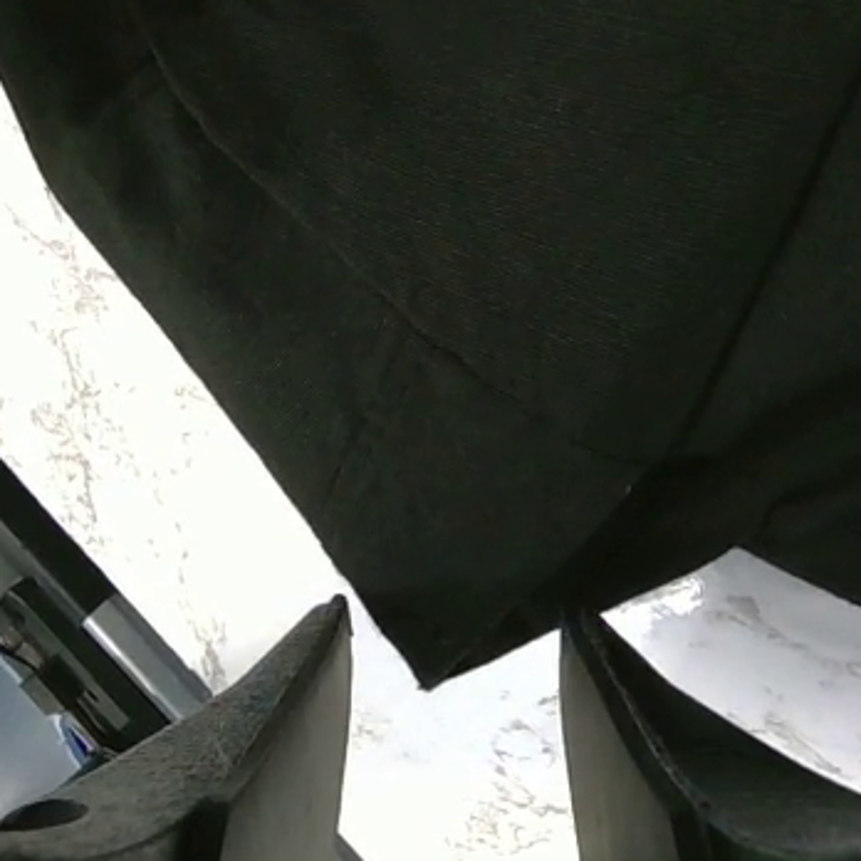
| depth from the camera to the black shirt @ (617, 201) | 11.3 cm. |
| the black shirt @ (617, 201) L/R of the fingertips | Right. |
